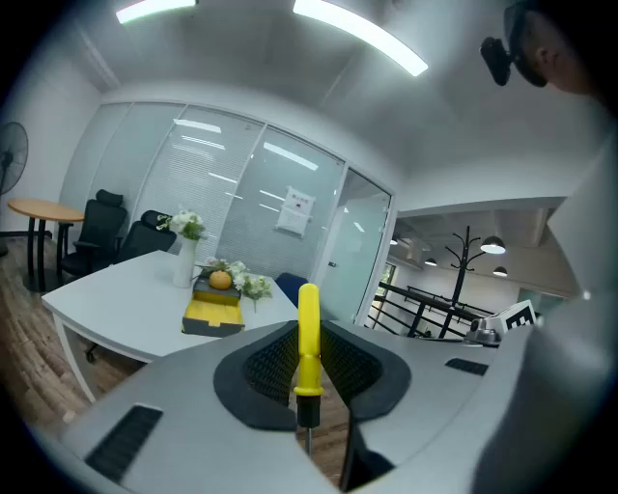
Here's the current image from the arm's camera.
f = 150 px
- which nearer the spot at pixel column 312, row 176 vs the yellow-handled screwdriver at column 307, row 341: The yellow-handled screwdriver at column 307, row 341
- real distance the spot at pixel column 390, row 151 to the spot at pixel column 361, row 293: 2.42 meters
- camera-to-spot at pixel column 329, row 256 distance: 2.10 meters
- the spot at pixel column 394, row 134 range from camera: 2.05 meters
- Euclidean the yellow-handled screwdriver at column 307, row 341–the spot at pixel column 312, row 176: 1.81 meters
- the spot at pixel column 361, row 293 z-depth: 2.07 meters
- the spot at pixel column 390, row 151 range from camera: 2.03 meters
